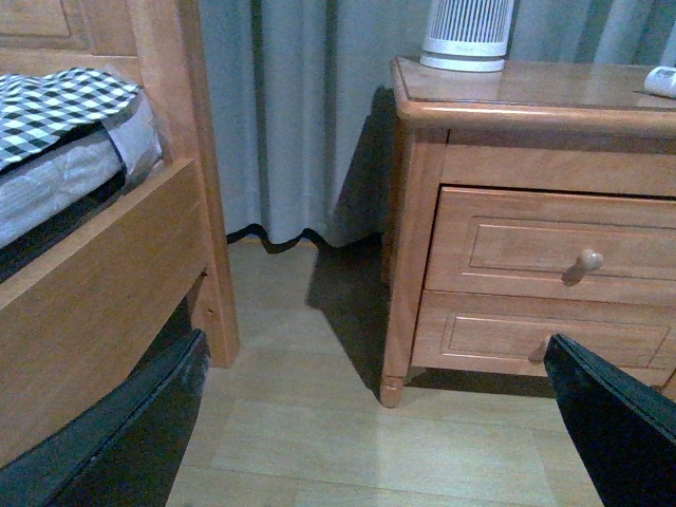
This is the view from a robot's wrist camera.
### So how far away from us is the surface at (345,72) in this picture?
82.2 centimetres

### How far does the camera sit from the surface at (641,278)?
50.7 centimetres

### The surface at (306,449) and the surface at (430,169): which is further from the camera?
The surface at (306,449)

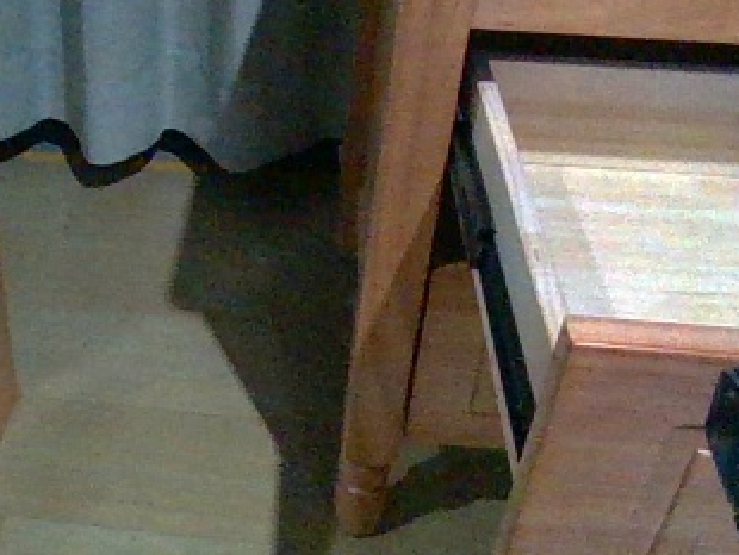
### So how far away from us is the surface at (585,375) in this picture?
26.8 centimetres

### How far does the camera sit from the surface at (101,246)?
97.1 centimetres

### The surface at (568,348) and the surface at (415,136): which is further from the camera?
The surface at (415,136)

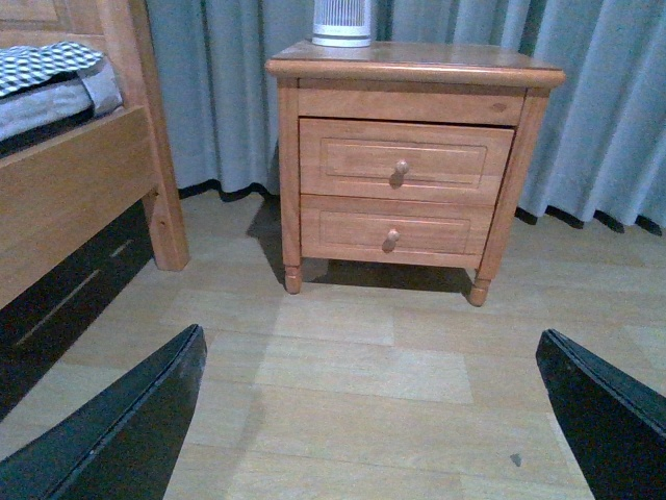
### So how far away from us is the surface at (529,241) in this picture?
115.5 centimetres

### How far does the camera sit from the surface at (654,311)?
90.4 centimetres

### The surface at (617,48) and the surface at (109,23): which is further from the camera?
The surface at (617,48)

